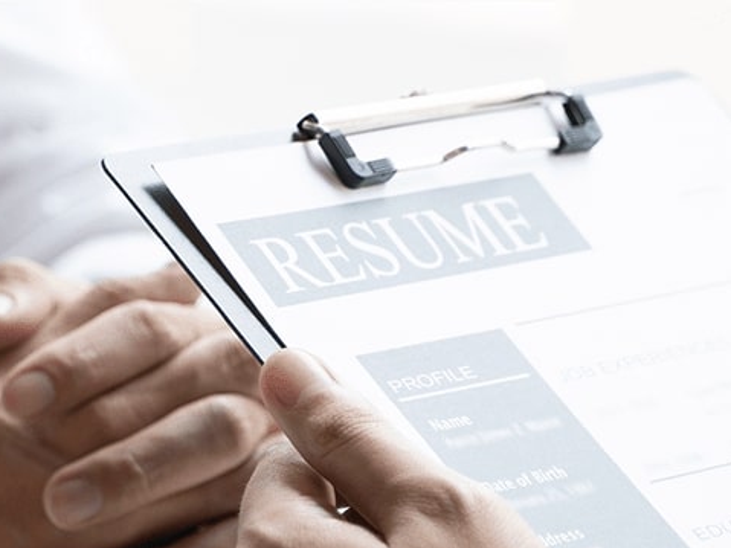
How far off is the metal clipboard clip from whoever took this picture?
96.7 centimetres from the camera.
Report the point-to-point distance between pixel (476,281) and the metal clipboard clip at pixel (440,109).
9.3 centimetres or so.
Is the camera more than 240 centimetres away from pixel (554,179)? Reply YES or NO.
NO.
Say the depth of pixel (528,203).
Looks like 94.8 centimetres.
